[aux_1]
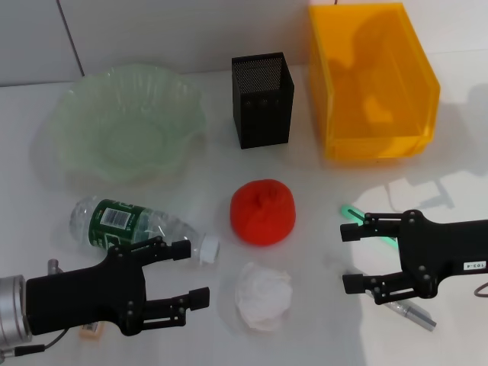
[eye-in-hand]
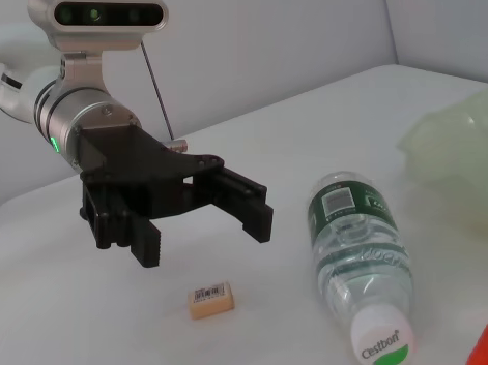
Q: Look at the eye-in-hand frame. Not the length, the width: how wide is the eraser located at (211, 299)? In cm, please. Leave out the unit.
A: 2.1
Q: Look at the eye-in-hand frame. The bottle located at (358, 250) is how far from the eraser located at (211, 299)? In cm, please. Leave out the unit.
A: 12.2
